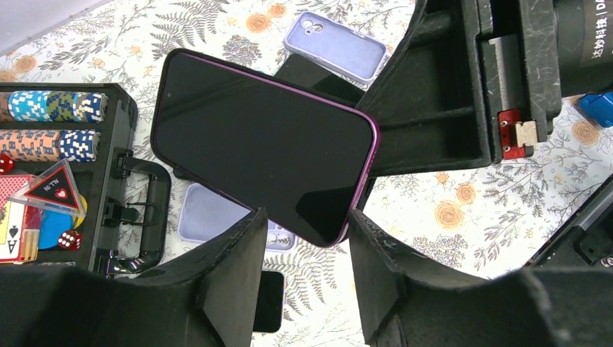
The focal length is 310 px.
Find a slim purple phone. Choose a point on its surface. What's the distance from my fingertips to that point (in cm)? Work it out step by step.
Where the fingertips would meet: pixel (303, 216), depth ≈ 14.9 cm
Slim purple phone: pixel (273, 144), depth ≈ 16.4 cm
Forward = object depth − fingertip depth = 16.4 − 14.9 = 1.5 cm
Right of the fingertips ≈ -1.6 cm
Down from the fingertips ≈ -3.5 cm
Straight-line distance = √(forward² + right² + down²) = √(1.5² + (-1.6)² + (-3.5)²) = 4.1 cm
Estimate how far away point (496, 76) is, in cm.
12.1
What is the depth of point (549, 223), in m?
0.418
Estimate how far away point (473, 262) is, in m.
0.400
